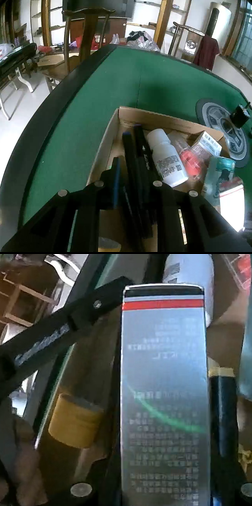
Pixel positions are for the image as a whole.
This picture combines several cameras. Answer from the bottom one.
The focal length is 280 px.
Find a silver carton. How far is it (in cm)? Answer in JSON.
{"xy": [163, 424], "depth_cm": 8.9}
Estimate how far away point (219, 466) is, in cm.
8.9
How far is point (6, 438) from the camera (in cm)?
13.4
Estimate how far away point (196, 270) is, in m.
0.149
